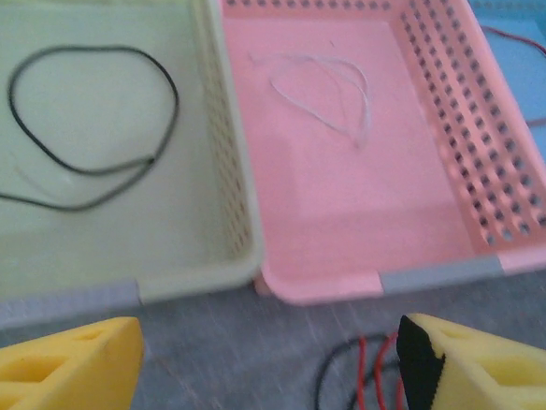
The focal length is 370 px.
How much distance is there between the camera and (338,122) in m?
0.34

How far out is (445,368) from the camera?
71 millimetres

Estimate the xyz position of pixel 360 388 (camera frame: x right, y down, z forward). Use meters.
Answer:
(0.061, 0.128, 0.260)

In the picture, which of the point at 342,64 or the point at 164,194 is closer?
the point at 164,194

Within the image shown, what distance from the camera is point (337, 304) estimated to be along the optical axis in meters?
0.28

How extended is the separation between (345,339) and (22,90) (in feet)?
1.04

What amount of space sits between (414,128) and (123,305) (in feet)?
0.97

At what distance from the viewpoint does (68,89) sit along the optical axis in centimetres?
29.3

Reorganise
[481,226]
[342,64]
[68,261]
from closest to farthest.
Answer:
[68,261]
[481,226]
[342,64]

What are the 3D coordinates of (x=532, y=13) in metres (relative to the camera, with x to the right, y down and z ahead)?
(0.308, -0.227, 0.440)

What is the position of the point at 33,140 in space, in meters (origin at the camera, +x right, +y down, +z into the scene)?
(-0.182, -0.049, 0.271)

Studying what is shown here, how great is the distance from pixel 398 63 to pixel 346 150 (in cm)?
12.9

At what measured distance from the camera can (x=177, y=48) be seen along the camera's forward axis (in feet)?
1.08

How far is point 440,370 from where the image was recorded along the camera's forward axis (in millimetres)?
73

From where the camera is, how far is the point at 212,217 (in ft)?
0.92

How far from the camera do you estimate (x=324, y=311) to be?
0.906 ft

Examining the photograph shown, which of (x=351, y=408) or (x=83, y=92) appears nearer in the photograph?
(x=351, y=408)

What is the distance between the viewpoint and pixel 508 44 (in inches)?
16.90

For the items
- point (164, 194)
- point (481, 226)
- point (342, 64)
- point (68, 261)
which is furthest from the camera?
point (342, 64)

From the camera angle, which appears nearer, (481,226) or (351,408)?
(351,408)

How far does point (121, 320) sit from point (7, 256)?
0.688ft

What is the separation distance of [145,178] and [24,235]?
0.09m

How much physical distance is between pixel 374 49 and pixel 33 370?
395mm
